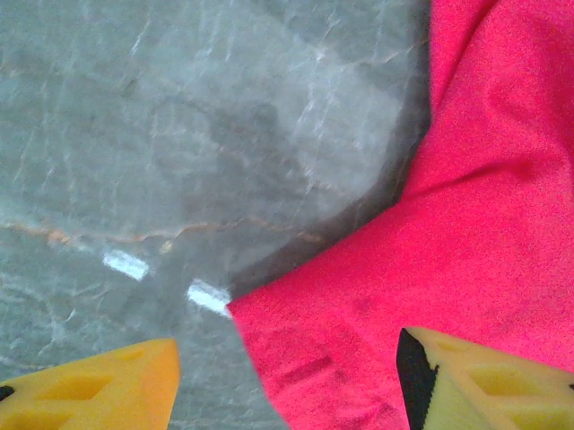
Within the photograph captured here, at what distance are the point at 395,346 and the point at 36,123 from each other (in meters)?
0.198

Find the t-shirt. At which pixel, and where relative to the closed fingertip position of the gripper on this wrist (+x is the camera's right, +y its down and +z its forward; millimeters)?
(466,224), offset (82, -31, 64)

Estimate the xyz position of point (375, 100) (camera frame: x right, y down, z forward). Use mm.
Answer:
(43, -54, 165)

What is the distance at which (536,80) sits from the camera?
0.529ft

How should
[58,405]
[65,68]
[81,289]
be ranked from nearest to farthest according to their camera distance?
1. [58,405]
2. [65,68]
3. [81,289]

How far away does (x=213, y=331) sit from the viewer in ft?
0.602

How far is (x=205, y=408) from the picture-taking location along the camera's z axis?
0.635ft

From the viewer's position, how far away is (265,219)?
0.566 ft

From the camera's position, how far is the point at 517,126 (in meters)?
0.153

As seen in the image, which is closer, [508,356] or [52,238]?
[508,356]

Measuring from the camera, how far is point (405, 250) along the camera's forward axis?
6.20 inches

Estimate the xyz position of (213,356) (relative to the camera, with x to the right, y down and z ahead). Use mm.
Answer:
(-37, 75, 187)

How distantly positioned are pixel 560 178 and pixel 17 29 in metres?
0.240

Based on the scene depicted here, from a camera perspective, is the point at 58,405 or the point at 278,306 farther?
the point at 278,306

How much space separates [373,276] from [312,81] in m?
0.092

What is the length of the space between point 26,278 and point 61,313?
0.023 meters

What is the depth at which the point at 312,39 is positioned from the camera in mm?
156

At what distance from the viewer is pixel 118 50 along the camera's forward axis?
0.149 meters
